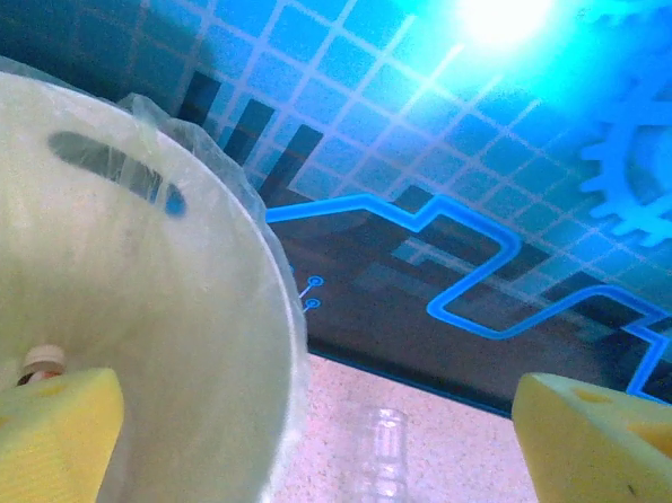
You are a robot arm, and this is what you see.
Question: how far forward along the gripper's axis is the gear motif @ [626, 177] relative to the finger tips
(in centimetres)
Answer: 27.3 cm

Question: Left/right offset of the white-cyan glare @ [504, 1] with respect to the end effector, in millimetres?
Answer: 112 mm right

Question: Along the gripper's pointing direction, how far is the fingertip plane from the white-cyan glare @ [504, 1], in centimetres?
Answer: 23.4 cm

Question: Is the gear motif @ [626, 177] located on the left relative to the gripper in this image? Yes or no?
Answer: no

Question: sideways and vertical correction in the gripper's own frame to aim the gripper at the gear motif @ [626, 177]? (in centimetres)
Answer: 25.1 cm right; 4.9 cm down

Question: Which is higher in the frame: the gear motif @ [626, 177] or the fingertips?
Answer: the gear motif @ [626, 177]

